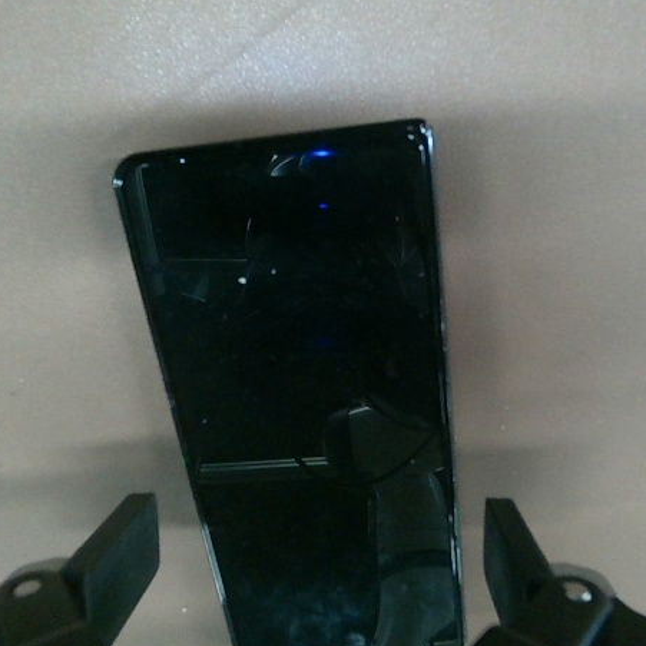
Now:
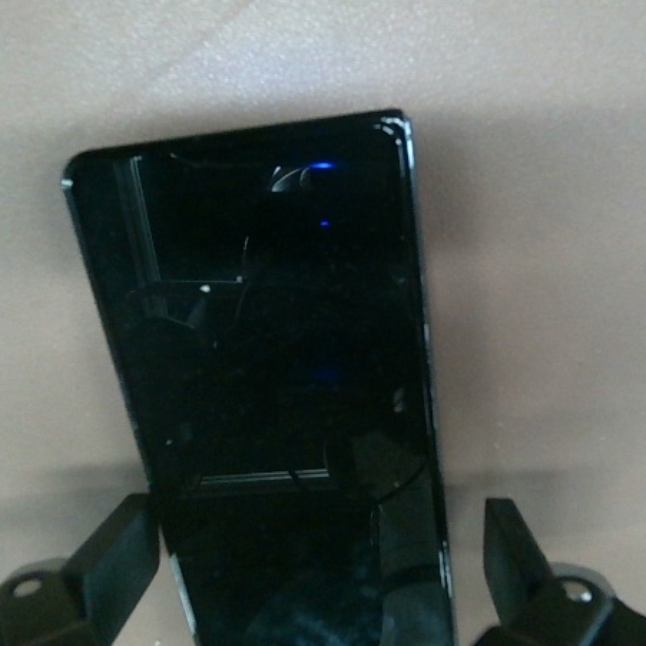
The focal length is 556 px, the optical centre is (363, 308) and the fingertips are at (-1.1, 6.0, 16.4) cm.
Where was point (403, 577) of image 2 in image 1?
[403, 562]
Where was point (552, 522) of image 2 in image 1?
[549, 496]
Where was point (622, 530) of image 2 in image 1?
[614, 506]
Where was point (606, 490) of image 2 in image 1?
[600, 468]
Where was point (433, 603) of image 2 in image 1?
[438, 588]
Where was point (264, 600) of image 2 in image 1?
[287, 569]
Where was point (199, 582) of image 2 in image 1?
[228, 551]
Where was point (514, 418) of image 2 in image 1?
[517, 400]
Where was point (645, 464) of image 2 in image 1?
[637, 444]
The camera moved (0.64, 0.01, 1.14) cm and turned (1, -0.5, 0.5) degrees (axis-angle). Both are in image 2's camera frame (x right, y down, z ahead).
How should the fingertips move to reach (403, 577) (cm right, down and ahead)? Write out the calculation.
Match in image 1: (403, 562)
Lens distortion: small
Without the rotation = (403, 562) rotated by (-1, 0.5, -0.5) degrees = (411, 574)
Parallax in x = 411 − 403 = 8 px, too small to triangulate
Estimated depth ≈ 14.5 cm
Right of the camera = (x − centre x) × depth ÷ focal length = (403 − 363) × 14.5 ÷ 556 = 1.0 cm
Down from the camera = (y − centre y) × depth ÷ focal length = (577 − 308) × 14.5 ÷ 556 = 7.0 cm
Offset = (right, down, depth) − fingertips = (1.0, 7.0, 14.5) − (-1.1, 6.0, 16.4) = (2.1, 1.0, -1.9) cm
Would the fingertips close on that exact spot? maybe
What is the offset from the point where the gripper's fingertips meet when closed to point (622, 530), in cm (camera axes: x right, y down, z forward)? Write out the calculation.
Match in image 1: (614, 506)
Lens distortion: small
Without the rotation = (614, 506) rotated by (-1, 0.5, -0.5) degrees = (623, 516)
Parallax in y = 516 − 530 = -14 px
Pixels from centre = 516 − 308 = 208 px
Depth = (focal length × move down − pixels from centre × move ahead) ÷ parallax = (556 × 0.01 − 208 × 1.14) ÷ (-14) = (5.56 − 237.12) ÷ (-14) = -231.56 ÷ (-14) = 16.5 cm
Right of the camera ≈ 7.8 cm
Down from the camera ≈ 6.7 cm
Offset = (right, down, depth) − fingertips = (7.8, 6.7, 16.5) − (-1.1, 6.0, 16.4) = (8.9, 0.7, 0.1) cm
Would the fingertips close on that exact spot? no
